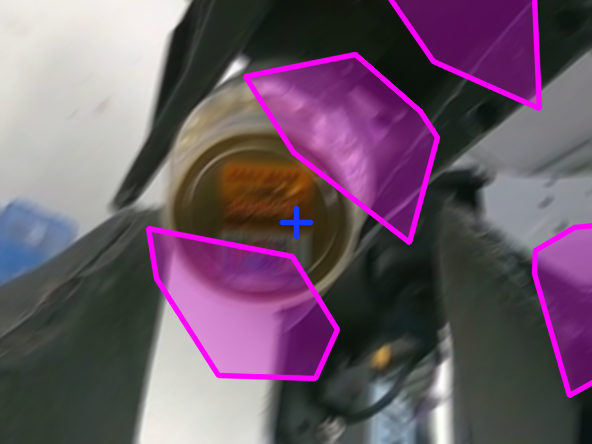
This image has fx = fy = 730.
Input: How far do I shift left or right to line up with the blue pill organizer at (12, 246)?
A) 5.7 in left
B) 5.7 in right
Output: A
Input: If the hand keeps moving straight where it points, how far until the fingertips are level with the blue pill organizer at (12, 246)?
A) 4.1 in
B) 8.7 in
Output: A
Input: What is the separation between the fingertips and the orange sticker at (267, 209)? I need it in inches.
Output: 0.3 in
